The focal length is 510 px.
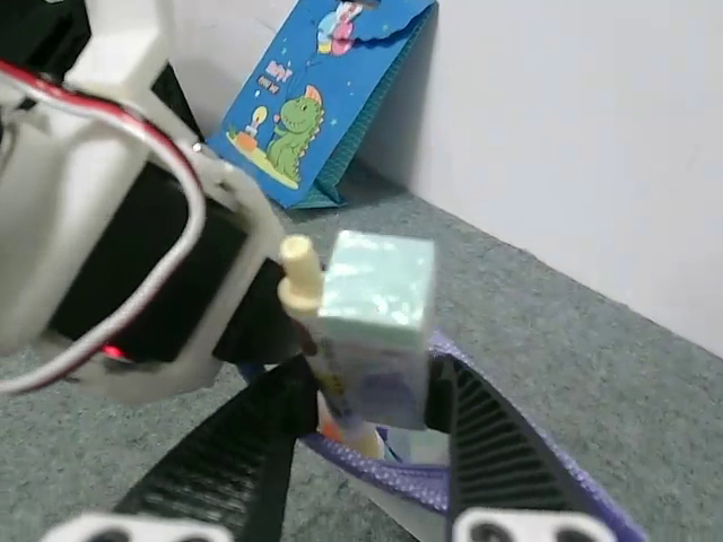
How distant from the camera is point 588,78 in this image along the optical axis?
0.446 metres

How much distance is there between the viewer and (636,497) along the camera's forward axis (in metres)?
0.310

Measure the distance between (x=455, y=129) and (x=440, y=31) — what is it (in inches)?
4.10

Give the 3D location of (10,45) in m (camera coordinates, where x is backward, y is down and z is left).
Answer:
(-0.943, -0.423, 0.676)

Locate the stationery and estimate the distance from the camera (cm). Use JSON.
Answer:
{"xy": [377, 323], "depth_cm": 9.7}

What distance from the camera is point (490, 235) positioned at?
53.9 centimetres

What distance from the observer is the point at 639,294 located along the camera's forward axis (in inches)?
18.08

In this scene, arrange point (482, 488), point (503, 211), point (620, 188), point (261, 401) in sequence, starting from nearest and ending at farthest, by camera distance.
point (482, 488) → point (261, 401) → point (620, 188) → point (503, 211)

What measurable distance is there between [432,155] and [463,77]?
9.4cm

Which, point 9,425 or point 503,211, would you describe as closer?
point 9,425

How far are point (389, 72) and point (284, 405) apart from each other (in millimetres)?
512

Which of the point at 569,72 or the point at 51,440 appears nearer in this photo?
the point at 51,440

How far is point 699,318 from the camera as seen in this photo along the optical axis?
42.7 cm

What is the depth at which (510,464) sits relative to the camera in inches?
3.48

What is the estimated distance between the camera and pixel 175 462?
0.087 m

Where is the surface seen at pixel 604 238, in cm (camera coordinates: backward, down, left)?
(-46.9, -3.0, -21.3)

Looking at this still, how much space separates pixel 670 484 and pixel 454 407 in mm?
288

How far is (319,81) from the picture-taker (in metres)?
0.610
